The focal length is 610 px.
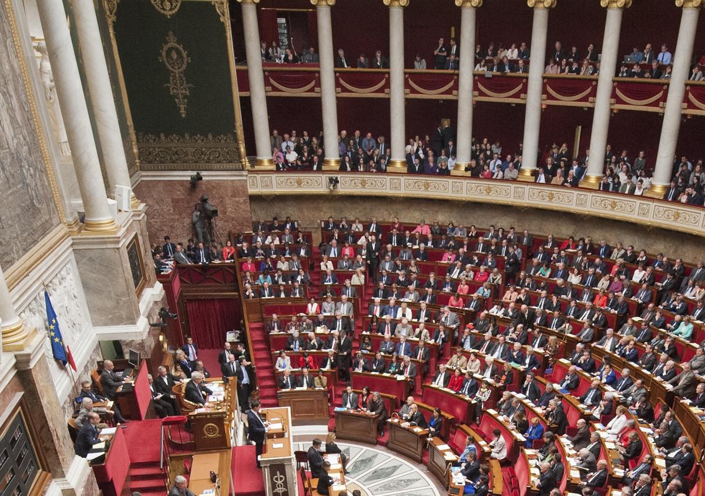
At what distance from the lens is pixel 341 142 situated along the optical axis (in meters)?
18.2

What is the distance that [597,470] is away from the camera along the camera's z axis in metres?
8.62

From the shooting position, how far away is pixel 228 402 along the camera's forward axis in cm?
1002

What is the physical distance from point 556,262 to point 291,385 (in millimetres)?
6678

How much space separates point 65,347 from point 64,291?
3.40ft

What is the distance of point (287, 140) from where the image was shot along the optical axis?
59.3 feet

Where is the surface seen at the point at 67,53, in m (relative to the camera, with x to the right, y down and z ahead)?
(-4.37, -2.98, 9.43)

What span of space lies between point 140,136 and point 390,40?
720cm

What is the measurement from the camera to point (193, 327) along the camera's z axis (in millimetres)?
15312

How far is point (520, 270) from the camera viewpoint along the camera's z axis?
15141mm

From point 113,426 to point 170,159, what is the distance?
922 cm

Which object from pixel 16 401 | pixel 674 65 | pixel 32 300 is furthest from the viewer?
pixel 674 65

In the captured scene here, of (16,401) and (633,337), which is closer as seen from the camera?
(16,401)

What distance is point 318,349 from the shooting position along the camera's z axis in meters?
13.0

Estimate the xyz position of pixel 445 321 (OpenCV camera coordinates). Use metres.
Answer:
(1.98, 1.57, 13.07)

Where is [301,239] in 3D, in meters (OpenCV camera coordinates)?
(-1.34, -0.22, 16.22)

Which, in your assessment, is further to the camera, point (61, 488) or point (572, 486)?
point (572, 486)

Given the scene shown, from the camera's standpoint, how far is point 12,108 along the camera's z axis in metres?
8.38

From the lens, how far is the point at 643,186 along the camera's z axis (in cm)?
1516

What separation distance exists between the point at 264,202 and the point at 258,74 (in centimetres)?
355

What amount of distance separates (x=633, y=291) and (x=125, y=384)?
33.3ft

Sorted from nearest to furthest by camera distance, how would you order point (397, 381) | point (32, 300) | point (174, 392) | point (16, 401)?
point (16, 401) < point (32, 300) < point (174, 392) < point (397, 381)

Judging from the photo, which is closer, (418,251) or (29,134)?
(29,134)
